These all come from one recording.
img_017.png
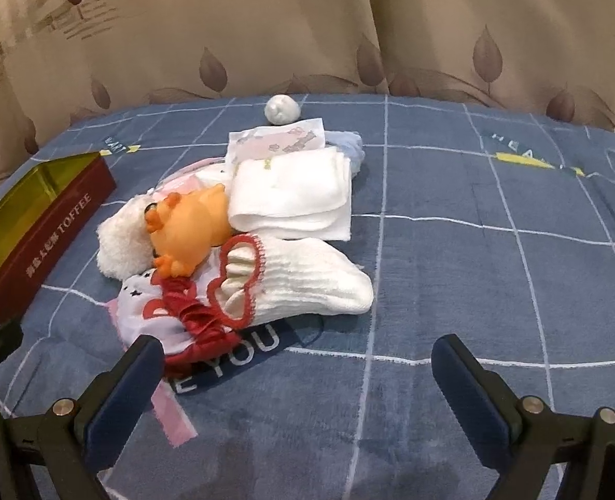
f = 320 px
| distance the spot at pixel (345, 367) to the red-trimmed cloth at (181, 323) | 9.8 cm |
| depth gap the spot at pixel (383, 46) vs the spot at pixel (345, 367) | 21.6 cm |
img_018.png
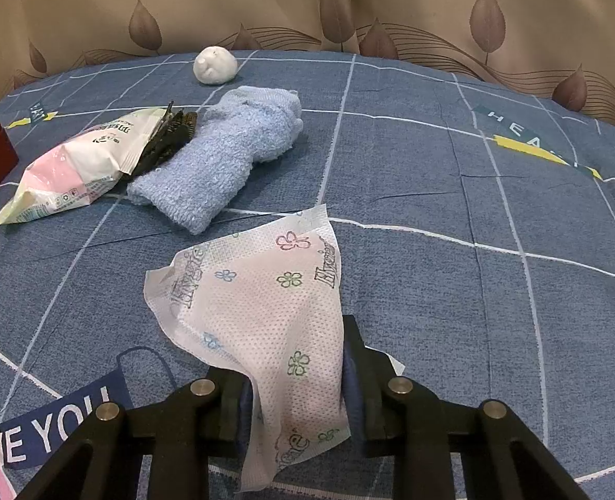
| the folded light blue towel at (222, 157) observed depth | 15.5 cm |
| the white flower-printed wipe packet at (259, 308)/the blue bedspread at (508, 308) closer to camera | The white flower-printed wipe packet |
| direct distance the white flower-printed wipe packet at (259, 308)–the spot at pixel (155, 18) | 44.8 cm |
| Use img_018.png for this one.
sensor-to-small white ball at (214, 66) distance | 26.7 cm |
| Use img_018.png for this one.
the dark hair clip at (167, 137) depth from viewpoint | 16.1 cm |
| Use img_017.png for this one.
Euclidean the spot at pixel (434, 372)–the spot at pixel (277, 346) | 11.2 cm |
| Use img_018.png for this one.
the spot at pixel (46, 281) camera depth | 13.7 cm |
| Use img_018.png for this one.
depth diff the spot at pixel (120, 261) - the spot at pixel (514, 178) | -4.8 cm |
